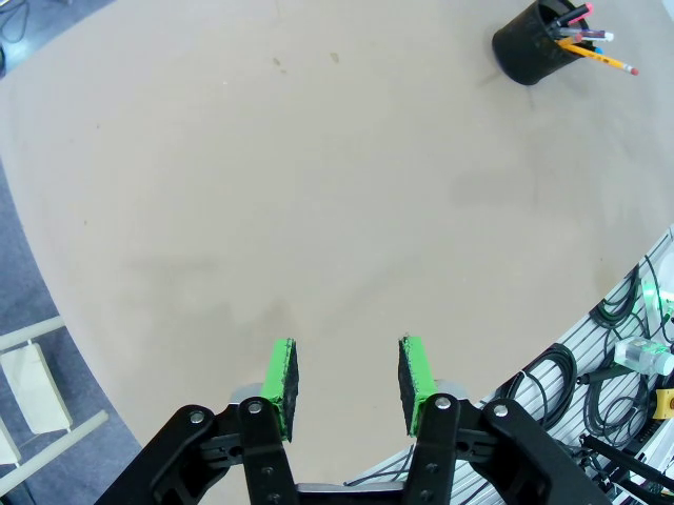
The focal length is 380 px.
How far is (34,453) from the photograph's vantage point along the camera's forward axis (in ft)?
3.17

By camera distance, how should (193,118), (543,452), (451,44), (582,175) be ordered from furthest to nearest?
(582,175)
(451,44)
(193,118)
(543,452)

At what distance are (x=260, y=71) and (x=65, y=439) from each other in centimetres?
113.0

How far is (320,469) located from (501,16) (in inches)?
23.04

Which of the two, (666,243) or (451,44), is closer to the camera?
(451,44)

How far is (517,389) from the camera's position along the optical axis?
0.57 meters

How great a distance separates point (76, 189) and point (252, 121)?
0.19 meters

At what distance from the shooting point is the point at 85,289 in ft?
1.05

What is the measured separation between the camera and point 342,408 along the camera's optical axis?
37.3 cm

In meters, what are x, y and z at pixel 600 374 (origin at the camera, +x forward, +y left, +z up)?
(0.579, -0.503, -0.222)

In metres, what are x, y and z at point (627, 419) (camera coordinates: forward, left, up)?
(0.641, -0.675, -0.376)

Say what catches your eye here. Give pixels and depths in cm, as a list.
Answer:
- holder (531, 47): 32.2 cm
- rack (36, 389): 89.7 cm

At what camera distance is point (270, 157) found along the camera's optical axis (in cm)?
34.7

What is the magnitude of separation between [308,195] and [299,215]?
21 mm

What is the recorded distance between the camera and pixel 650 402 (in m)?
0.64

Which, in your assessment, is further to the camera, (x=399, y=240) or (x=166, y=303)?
(x=399, y=240)

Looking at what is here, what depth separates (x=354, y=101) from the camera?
358 millimetres

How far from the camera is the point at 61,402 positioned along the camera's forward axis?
92.7cm
